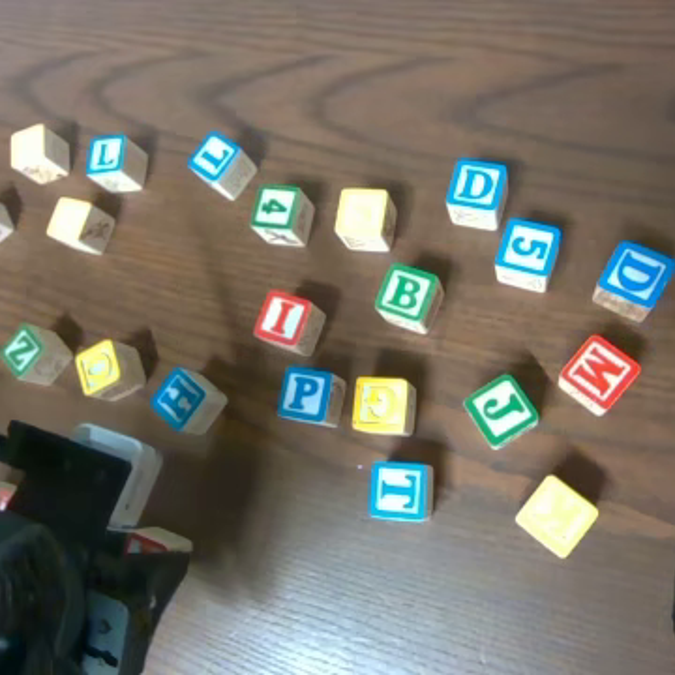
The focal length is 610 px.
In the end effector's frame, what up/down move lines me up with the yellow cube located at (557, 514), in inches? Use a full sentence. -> For the arm to point straight at the yellow cube located at (557, 514), its up/down shift in the tool frame is 5.4 inches down.
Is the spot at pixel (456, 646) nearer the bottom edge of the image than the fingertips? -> Yes.
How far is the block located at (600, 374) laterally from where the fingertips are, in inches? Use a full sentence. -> The sideways correction needed to align the end effector with the block located at (600, 374) is 5.1 inches right.
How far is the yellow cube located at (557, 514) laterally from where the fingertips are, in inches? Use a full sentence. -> The sideways correction needed to align the end effector with the yellow cube located at (557, 514) is 4.1 inches right.
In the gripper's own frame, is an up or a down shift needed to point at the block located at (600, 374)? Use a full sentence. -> In the gripper's own frame, the vertical direction toward the block located at (600, 374) is down.
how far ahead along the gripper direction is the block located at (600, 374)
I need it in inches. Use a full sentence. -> Counting only the direction the gripper points, the block located at (600, 374) is ahead of the jaw tips by 8.2 inches.
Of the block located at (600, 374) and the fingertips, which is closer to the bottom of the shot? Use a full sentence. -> The fingertips are closer to the bottom edge than the block located at (600, 374).
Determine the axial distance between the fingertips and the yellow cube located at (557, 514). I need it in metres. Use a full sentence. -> Along where the gripper points, the separation between its tips and the yellow cube located at (557, 514) is 0.170 metres.
